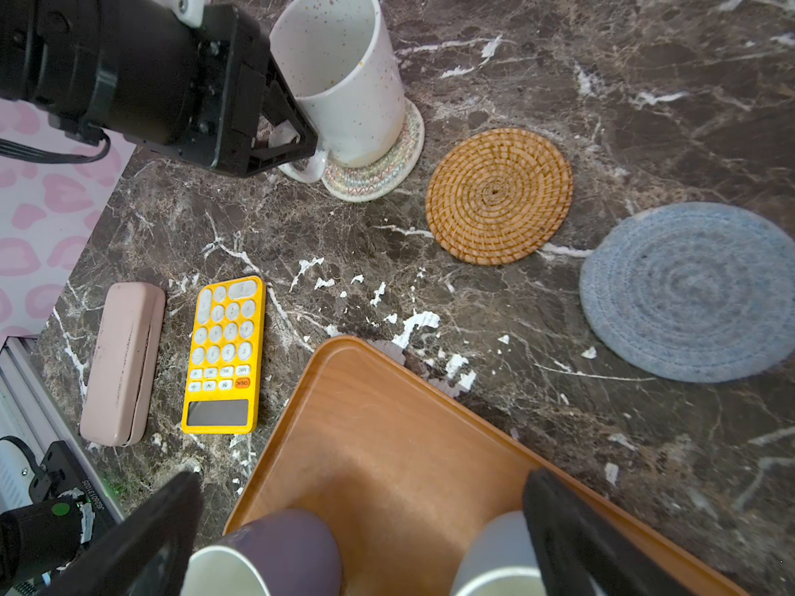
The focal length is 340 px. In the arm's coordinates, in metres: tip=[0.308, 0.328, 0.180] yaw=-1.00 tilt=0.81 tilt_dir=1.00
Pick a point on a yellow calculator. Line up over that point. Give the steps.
Yellow calculator: pixel (221, 390)
Going straight down, the gripper lands at: (449, 427)
Error right in the image ≈ -0.205 m
Error up in the image ≈ 0.026 m
Image right, in the arm's axes = (cos(yaw), sin(yaw)) = (cos(-1.00), sin(-1.00)) = (0.540, -0.841)
Image up, in the arm's axes = (-sin(yaw), cos(yaw)) = (0.841, 0.540)
Move = error right · image right + error up · image up = -0.205 · (0.540, -0.841) + 0.026 · (0.841, 0.540) = (-0.089, 0.186) m
Target = tip + move = (0.308, 0.328) + (-0.089, 0.186) = (0.219, 0.514) m
Length of the move = √((-0.089)² + 0.186²) = 0.206 m
Already lined up (within 0.02 m)? 0.206 ≥ 0.02, so no
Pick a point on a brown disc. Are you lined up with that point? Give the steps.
Brown disc: pixel (500, 185)
Going straight down, the gripper lands at: (449, 427)
Error right in the image ≈ 0.053 m
Error up in the image ≈ 0.169 m
Image right, in the arm's axes = (cos(yaw), sin(yaw)) = (cos(-1.00), sin(-1.00)) = (0.540, -0.841)
Image up, in the arm's axes = (-sin(yaw), cos(yaw)) = (0.841, 0.540)
Move = error right · image right + error up · image up = 0.053 · (0.540, -0.841) + 0.169 · (0.841, 0.540) = (0.171, 0.047) m
Target = tip + move = (0.308, 0.328) + (0.171, 0.047) = (0.479, 0.375) m
Length of the move = √(0.171² + 0.047²) = 0.177 m
Lined up (within 0.02 m)? 0.177 ≥ 0.02, so no
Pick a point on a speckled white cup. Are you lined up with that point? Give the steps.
Speckled white cup: pixel (331, 46)
Going straight down, the gripper lands at: (449, 427)
Error right in the image ≈ -0.063 m
Error up in the image ≈ 0.280 m
Image right, in the arm's axes = (cos(yaw), sin(yaw)) = (cos(-1.00), sin(-1.00)) = (0.540, -0.841)
Image up, in the arm's axes = (-sin(yaw), cos(yaw)) = (0.841, 0.540)
Move = error right · image right + error up · image up = -0.063 · (0.540, -0.841) + 0.280 · (0.841, 0.540) = (0.201, 0.204) m
Target = tip + move = (0.308, 0.328) + (0.201, 0.204) = (0.509, 0.532) m
Length of the move = √(0.201² + 0.204²) = 0.286 m
Lined up (within 0.02 m)? 0.286 ≥ 0.02, so no
